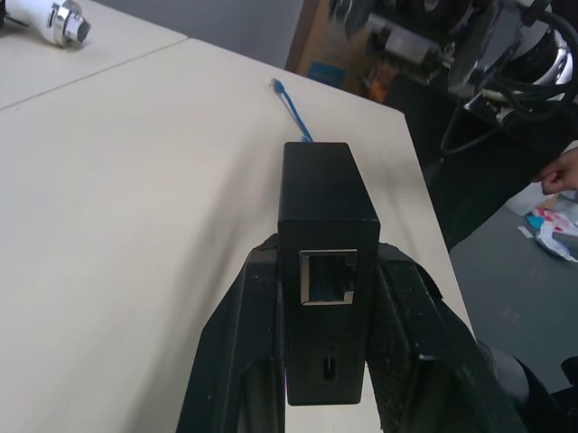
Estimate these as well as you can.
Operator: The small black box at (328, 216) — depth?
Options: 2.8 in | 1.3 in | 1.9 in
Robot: 2.8 in
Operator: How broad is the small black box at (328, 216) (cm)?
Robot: 1.9 cm
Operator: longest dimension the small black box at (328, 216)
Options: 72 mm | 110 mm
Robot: 72 mm
